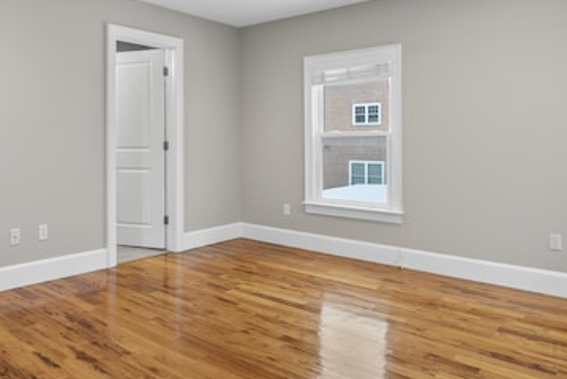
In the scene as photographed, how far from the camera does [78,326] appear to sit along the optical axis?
304 centimetres

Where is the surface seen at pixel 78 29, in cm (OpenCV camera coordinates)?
(-181, -141, 397)

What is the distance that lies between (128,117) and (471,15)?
11.5 feet

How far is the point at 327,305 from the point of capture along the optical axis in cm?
367

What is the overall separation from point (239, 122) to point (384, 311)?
309cm

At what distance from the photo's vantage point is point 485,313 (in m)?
3.67

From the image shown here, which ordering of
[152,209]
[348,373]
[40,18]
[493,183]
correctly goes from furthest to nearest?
[152,209] > [493,183] > [40,18] > [348,373]

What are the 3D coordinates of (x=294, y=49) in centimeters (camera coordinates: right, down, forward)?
(11, -157, 538)

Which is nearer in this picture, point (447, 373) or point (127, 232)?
point (447, 373)

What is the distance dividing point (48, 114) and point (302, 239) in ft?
9.72

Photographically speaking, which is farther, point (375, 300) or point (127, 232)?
point (127, 232)

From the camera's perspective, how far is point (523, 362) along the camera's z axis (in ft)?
9.55

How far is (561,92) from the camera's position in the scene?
4000mm

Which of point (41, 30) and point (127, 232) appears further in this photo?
point (127, 232)

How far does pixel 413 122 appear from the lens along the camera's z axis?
4.70m

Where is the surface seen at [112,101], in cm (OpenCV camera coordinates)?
(-158, -81, 427)

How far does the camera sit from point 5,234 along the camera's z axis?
3.61m

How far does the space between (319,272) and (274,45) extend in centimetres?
264

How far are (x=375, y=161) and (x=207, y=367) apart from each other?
3.01m

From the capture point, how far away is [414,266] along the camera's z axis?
4.77 meters

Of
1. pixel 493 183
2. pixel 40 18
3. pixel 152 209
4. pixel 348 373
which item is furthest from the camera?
pixel 152 209

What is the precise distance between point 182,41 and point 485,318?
3.70 metres

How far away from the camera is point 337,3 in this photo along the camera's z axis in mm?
4914
